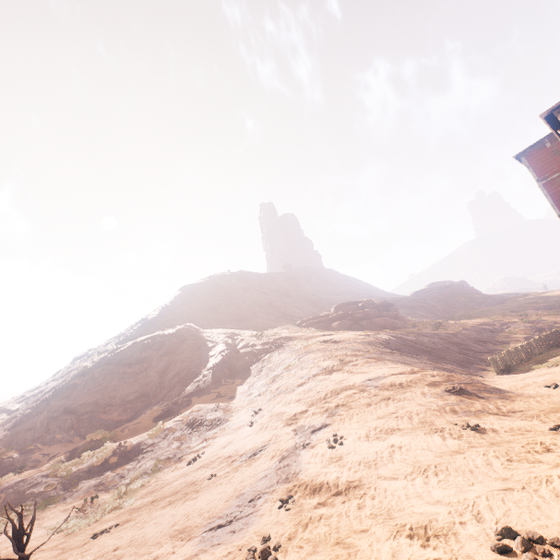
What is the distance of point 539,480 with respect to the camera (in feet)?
16.6

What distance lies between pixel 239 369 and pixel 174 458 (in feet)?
27.4

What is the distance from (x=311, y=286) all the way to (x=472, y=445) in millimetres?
65171

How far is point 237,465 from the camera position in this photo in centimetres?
996

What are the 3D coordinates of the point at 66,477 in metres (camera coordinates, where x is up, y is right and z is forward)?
(-9.90, -10.64, 14.79)

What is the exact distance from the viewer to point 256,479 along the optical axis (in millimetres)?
8340

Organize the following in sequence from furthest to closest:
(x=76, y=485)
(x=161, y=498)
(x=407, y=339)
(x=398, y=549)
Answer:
(x=407, y=339)
(x=76, y=485)
(x=161, y=498)
(x=398, y=549)

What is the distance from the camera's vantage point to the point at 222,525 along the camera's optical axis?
659 cm

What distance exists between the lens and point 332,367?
51.9 feet

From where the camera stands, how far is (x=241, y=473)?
9124 millimetres

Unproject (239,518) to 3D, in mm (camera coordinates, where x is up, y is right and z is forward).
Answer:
(-5408, -918, 6653)

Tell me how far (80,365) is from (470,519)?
41.5 m

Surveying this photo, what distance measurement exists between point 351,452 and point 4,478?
19.6 meters

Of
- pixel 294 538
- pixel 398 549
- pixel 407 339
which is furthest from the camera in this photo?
pixel 407 339

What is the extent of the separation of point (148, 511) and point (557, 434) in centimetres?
1138

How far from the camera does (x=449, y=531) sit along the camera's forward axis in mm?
4284

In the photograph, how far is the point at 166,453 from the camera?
14.0 metres

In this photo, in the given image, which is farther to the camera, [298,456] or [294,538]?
[298,456]

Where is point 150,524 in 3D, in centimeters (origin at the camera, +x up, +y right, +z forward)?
(-670, -353, 805)

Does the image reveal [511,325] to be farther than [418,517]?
Yes

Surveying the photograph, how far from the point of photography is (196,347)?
26.3 metres

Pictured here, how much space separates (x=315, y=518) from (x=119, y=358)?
26215 mm
